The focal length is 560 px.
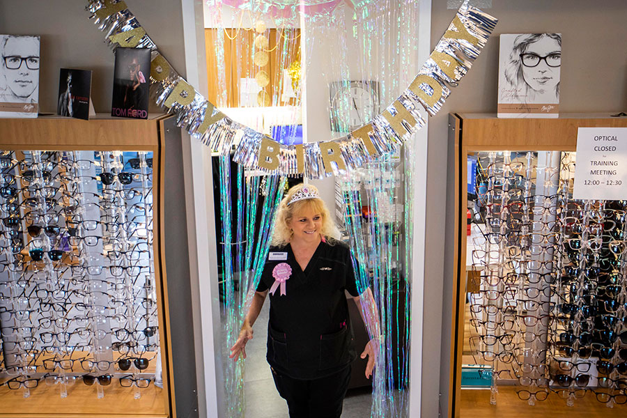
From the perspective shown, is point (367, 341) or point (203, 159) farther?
point (367, 341)

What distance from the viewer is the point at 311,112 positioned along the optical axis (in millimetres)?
2277

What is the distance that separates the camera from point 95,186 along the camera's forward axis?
2312 mm

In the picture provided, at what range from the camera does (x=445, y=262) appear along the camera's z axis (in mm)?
2484

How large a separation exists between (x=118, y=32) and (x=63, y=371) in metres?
1.50

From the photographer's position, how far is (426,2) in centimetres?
226

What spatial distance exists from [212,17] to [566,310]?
191 cm

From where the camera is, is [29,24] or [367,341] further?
[367,341]

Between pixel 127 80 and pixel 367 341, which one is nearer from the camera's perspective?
pixel 127 80

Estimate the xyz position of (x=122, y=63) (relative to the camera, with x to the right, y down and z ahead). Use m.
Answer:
(-0.73, -0.56, 2.15)

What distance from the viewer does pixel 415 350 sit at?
101 inches

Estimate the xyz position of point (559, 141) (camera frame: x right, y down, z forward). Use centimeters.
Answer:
(92, -25, 209)

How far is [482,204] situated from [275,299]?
0.93 metres

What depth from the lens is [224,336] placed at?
259 cm

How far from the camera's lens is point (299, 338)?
2330 millimetres

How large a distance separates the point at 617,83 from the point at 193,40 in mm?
1757

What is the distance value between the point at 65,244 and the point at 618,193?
2247 mm

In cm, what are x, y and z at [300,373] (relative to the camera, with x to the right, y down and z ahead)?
(-5, 69, 235)

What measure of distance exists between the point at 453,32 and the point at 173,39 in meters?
1.13

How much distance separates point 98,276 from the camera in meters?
2.41

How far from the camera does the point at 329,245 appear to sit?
2.33 meters
